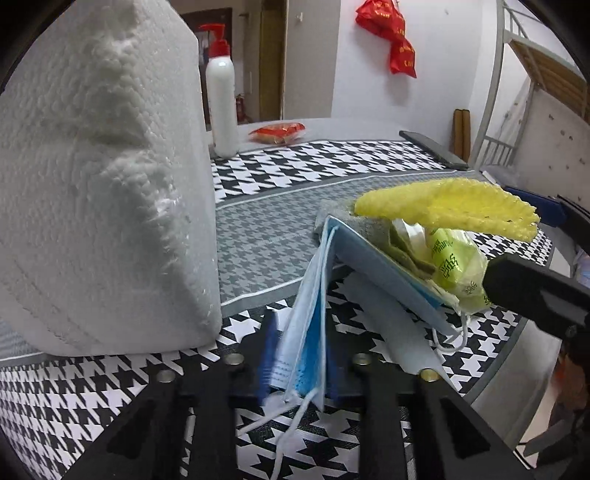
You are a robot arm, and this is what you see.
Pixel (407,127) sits 138 cm from the camera.
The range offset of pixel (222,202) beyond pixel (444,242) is 7 cm.
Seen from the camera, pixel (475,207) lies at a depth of 5 cm.
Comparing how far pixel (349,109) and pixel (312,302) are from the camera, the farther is pixel (349,109).
